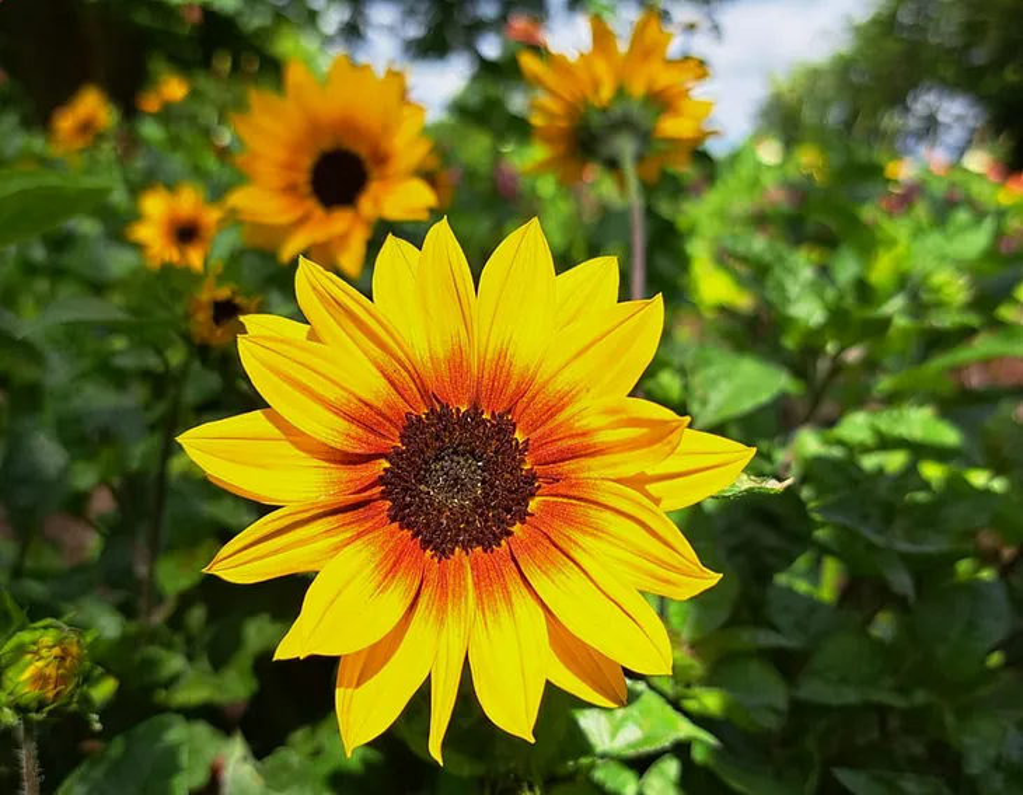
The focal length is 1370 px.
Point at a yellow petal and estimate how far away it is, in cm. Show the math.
Location: (451, 642)
Endpoints: (437, 760), (460, 553)
Size in pixels = √((460 − 437)² + (760 − 553)²) = 208 px
True size ≈ 4.7 cm
Depth = focal length × true size / size in pixels = 1370 × 4.7 / 208 = 31.0 cm
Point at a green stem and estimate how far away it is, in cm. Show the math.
Location: (161, 488)
Endpoints: (145, 620), (189, 348)
Size in pixels = √((189 − 145)² + (620 − 348)²) = 276 px
True size ≈ 8.5 cm
Depth = focal length × true size / size in pixels = 1370 × 8.5 / 276 = 42.2 cm
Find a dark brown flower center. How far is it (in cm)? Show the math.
Location: (458, 480)
Endpoints: (384, 488), (534, 471)
Size in pixels = √((534 − 384)² + (488 − 471)²) = 151 px
True size ≈ 3.6 cm
Depth = focal length × true size / size in pixels = 1370 × 3.6 / 151 = 32.7 cm
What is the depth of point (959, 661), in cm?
38.7
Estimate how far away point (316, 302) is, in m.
0.305
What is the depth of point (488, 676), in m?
0.299
